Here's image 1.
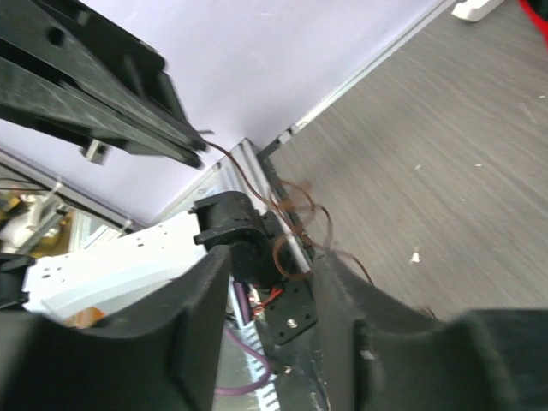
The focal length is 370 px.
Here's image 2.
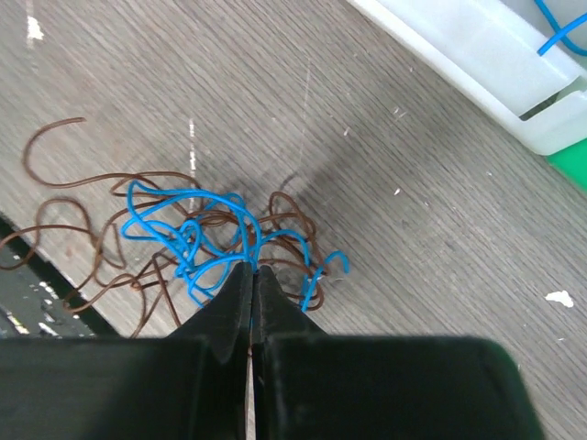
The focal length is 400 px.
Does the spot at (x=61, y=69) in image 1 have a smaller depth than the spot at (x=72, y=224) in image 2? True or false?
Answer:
True
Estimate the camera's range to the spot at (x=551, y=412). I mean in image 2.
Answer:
7.6 inches
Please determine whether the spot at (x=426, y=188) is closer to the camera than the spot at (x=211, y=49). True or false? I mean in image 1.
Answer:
True
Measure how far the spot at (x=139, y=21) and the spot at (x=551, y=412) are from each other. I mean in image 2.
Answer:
10.5 inches
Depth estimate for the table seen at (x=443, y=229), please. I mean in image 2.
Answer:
7.1 inches
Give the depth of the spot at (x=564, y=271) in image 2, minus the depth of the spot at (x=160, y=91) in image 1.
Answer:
-1.3 inches
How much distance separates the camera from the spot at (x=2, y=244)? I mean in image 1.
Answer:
45.1 inches
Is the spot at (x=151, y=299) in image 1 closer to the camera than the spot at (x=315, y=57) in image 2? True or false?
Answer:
True
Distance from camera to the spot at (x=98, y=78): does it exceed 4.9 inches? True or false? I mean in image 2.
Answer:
True
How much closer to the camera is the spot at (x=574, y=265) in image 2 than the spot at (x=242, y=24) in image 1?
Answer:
16.3 inches
